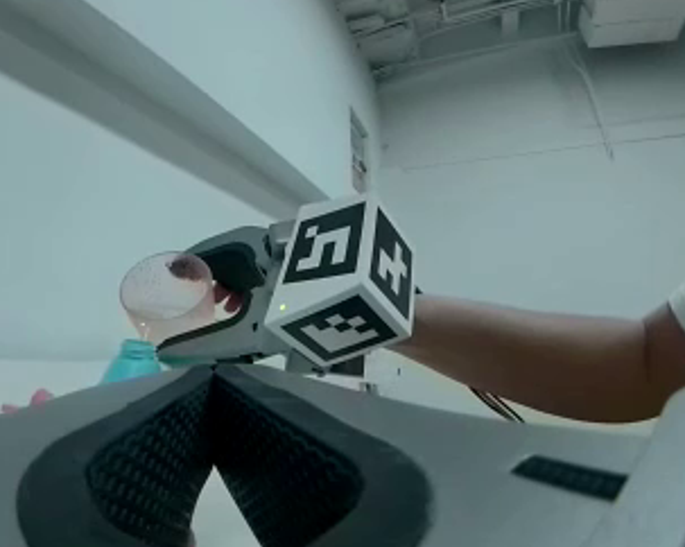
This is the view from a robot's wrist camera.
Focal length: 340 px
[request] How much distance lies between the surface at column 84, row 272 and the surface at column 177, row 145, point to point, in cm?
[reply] 47.9 cm
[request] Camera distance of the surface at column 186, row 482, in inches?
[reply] 3.6 in
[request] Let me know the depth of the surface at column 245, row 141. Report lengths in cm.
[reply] 105.7 cm
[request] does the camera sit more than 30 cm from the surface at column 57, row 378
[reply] yes
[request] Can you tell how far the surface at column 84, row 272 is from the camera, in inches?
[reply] 24.4 in
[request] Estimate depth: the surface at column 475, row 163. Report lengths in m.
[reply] 2.704 m
